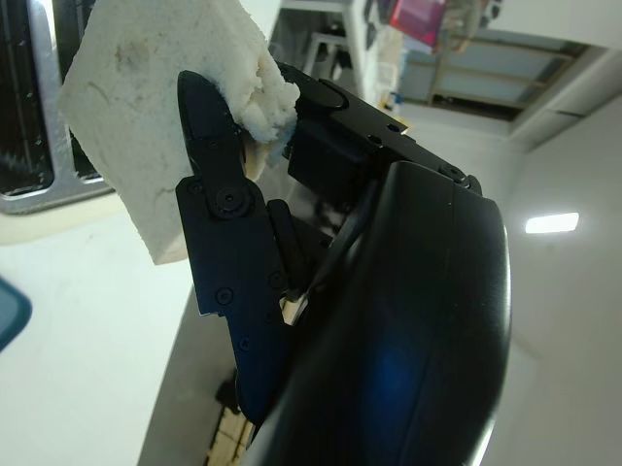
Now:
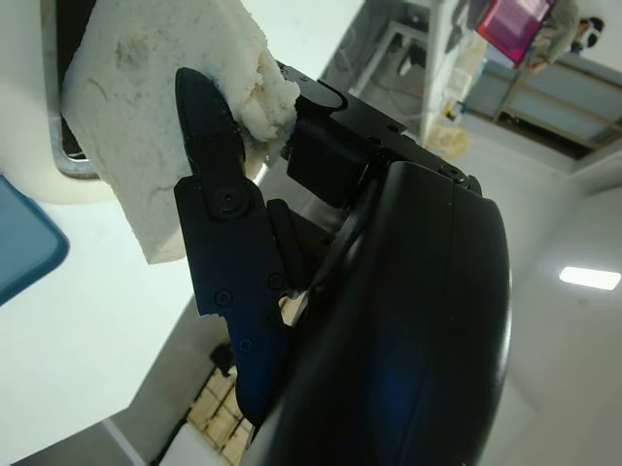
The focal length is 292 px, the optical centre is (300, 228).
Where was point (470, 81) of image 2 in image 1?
[396, 71]
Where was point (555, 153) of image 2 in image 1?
[490, 121]
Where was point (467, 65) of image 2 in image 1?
[390, 58]
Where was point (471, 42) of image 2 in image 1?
[388, 36]
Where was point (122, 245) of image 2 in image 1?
[90, 293]
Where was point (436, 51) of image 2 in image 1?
[358, 51]
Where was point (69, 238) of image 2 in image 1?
[30, 298]
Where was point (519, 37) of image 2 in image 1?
[428, 22]
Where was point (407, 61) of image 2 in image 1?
[337, 66]
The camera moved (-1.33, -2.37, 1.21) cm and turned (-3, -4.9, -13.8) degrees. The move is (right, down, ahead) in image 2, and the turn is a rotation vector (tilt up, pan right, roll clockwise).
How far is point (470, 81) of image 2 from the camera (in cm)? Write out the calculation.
In image 1: (396, 71)
Lens distortion: small
Corrected for the turn = (396, 71) rotated by (3, 4.9, 13.8) degrees = (467, 77)
Shift in y = 77 - 81 = -4 px, too small to triangulate
Depth by eye ~ 152.2 cm
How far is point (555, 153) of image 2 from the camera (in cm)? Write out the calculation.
In image 1: (490, 121)
Lens distortion: small
Corrected for the turn = (490, 121) rotated by (3, 4.9, 13.8) degrees = (556, 152)
Shift in x = 556 - 555 = 1 px, too small to triangulate
Depth by eye ~ 430.7 cm
